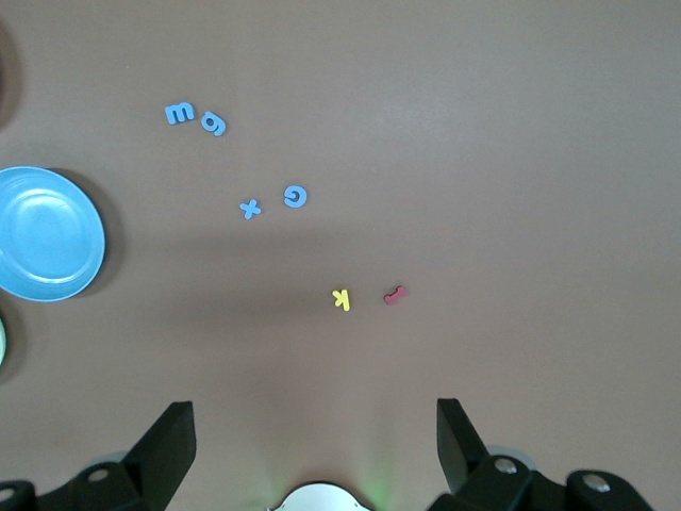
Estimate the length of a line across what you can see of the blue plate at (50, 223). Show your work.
True span ≈ 19.0 cm
Edges: (52, 172), (52, 300)
Apparent span = 300 - 172 = 128 px
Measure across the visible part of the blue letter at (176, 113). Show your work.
True span ≈ 4.0 cm
Edges: (166, 116), (193, 110)
Apparent span = √((193 - 166)² + (116 - 110)²) = 28 px
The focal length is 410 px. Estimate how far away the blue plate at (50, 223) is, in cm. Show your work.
Distance from the camera = focal length × true span / apparent span = 410 × 19.0 / 128 = 60.9 cm
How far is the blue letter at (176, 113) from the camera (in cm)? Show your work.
Distance from the camera = focal length × true span / apparent span = 410 × 4.0 / 28 = 58.6 cm
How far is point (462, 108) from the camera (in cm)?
57.2
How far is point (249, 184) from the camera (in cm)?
59.9
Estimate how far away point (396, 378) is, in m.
0.663
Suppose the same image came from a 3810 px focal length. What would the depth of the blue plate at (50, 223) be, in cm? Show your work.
Distance from the camera = focal length × true span / apparent span = 3810 × 19.0 / 128 = 565.5 cm
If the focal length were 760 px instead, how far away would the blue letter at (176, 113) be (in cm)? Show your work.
Distance from the camera = focal length × true span / apparent span = 760 × 4.0 / 28 = 108.6 cm
